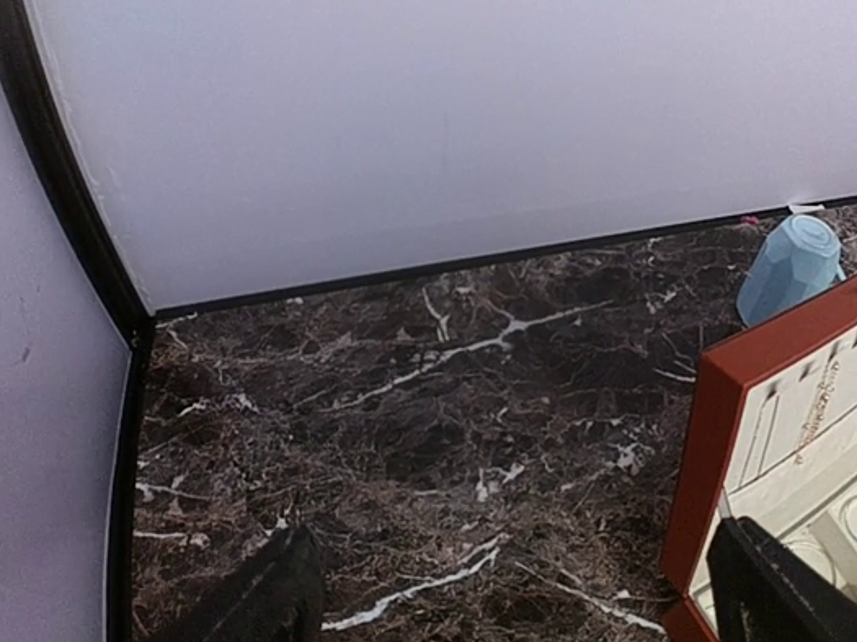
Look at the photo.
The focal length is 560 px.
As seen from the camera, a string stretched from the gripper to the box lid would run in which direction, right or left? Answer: right
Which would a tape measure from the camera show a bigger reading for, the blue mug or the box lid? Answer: the blue mug
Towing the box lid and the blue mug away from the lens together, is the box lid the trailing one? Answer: yes
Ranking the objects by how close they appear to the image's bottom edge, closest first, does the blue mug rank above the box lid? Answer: no
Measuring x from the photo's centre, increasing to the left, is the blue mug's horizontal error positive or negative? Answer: negative
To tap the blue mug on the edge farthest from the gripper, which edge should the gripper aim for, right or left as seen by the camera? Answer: right
